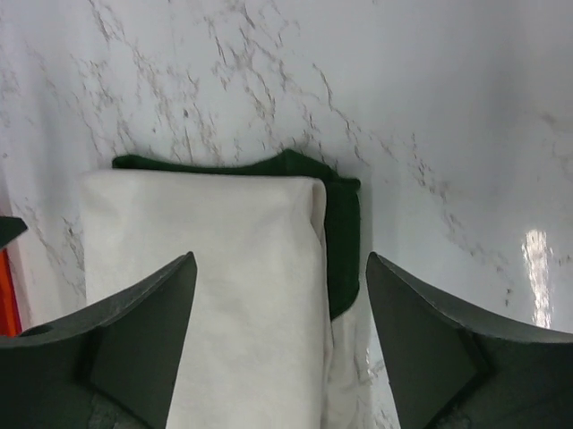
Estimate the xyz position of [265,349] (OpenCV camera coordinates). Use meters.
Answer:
(-0.011, 0.079, 0.206)

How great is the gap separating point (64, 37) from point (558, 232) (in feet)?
1.341

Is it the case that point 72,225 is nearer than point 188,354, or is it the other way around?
point 188,354

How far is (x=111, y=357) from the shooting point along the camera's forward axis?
0.078m

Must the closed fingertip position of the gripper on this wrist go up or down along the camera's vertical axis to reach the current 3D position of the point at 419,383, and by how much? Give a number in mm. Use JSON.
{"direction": "down", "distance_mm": 25}

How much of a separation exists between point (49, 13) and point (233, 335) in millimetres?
343

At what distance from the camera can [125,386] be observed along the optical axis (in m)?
0.085

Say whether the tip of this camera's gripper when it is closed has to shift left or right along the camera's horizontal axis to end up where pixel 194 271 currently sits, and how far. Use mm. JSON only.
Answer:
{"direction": "left", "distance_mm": 37}

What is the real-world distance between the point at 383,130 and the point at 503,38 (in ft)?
0.220

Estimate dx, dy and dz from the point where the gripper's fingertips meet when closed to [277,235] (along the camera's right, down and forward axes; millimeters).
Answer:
(-3, -9, 51)

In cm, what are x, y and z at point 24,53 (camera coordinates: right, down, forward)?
(-26.9, -16.8, 35.8)

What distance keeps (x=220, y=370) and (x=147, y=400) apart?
14.0cm

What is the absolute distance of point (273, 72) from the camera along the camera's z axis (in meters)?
0.222

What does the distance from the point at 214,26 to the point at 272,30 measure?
0.048 m

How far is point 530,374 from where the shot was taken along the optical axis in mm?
51

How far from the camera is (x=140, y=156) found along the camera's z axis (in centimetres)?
28.1

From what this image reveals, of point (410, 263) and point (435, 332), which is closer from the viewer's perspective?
point (435, 332)

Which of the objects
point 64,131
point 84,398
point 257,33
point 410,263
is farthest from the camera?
point 64,131

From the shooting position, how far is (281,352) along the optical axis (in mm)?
200

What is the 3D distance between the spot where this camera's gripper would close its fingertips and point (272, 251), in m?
0.052

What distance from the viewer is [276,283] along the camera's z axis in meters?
0.200

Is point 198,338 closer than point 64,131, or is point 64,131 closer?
point 198,338

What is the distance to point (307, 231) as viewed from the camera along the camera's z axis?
7.54 inches

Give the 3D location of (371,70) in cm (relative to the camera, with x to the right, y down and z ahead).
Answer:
(4.8, -8.0, 19.3)

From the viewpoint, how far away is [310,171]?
0.685ft

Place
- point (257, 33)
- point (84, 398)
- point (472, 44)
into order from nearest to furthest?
1. point (84, 398)
2. point (472, 44)
3. point (257, 33)
